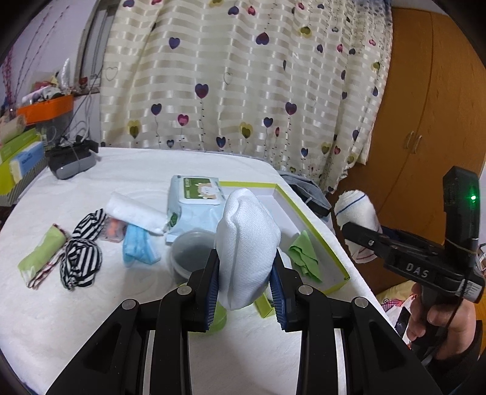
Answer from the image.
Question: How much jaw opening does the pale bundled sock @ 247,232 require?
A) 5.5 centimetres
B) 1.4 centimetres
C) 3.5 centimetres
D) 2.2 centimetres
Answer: C

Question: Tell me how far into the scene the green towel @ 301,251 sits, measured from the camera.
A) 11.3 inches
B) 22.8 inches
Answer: A

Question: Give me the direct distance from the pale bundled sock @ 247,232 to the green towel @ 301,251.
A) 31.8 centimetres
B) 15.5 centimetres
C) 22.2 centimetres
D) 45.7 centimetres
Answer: C

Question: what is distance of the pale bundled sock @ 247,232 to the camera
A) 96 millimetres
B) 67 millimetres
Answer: A

